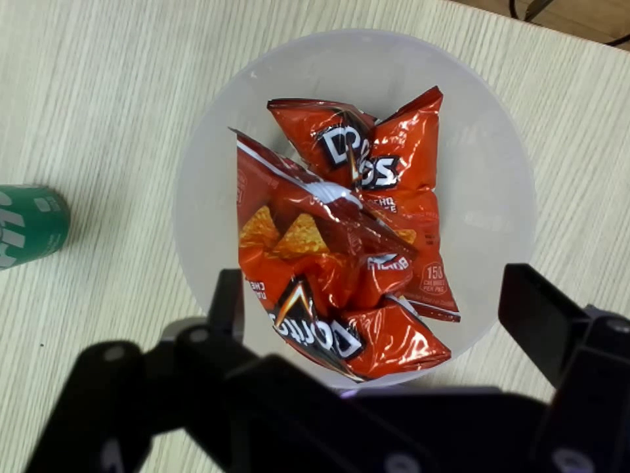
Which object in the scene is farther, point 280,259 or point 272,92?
point 272,92

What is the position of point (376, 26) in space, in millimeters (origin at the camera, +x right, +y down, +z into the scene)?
(43, -148, 344)

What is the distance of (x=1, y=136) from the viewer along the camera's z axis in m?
0.353

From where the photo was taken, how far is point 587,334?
12.2 centimetres

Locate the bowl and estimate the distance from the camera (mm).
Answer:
[484,184], 346 mm

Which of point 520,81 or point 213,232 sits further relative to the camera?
point 520,81

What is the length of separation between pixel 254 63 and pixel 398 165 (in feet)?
0.351

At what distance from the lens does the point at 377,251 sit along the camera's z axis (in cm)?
25.0

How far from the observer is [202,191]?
0.291 meters

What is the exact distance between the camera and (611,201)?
0.358 meters

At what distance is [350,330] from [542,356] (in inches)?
4.59

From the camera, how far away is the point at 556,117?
0.351 metres

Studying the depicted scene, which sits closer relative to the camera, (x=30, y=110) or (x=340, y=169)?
(x=340, y=169)

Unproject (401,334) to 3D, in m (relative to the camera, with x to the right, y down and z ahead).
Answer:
(0.043, 0.049, 0.247)

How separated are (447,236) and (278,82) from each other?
0.167 m

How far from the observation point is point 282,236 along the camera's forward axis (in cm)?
24.8

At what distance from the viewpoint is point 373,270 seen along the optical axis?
248mm

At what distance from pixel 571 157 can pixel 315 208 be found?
0.221 meters
